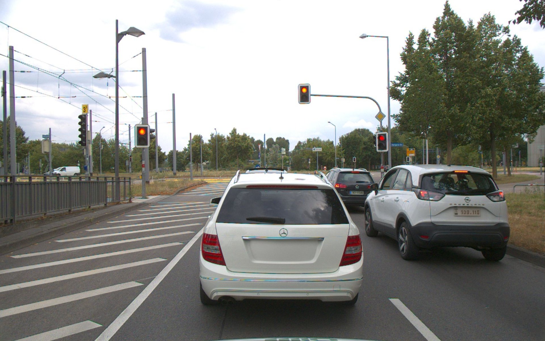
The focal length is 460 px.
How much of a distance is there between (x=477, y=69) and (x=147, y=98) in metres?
23.0

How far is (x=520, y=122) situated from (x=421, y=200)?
34.0 metres

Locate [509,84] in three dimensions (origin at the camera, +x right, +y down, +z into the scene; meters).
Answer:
(18.86, -6.42, 37.08)

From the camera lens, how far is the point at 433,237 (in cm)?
724

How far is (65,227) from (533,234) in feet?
32.8

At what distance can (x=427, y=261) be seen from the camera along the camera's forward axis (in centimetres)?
761

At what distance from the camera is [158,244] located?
353 inches

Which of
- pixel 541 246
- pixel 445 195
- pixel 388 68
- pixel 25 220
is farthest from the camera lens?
pixel 388 68

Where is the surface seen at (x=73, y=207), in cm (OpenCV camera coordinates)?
(-549, 102, 1238)

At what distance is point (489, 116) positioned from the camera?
35261mm

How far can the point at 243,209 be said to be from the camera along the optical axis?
4.30 meters

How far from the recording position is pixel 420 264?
24.2ft

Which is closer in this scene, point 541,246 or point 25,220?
point 541,246

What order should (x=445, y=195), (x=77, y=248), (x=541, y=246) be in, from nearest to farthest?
(x=445, y=195) → (x=541, y=246) → (x=77, y=248)

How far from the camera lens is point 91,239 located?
373 inches

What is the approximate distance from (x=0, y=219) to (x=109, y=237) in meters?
2.06

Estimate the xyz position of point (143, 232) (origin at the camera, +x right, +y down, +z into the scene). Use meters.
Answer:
(-3.07, 1.42, 10.53)

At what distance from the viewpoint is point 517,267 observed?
7.28m

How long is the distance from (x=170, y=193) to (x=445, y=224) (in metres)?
17.7

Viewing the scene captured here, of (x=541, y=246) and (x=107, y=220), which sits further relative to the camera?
(x=107, y=220)

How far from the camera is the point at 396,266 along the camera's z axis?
7287 millimetres

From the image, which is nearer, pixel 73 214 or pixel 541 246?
pixel 541 246

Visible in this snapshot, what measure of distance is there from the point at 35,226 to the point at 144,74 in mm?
21195
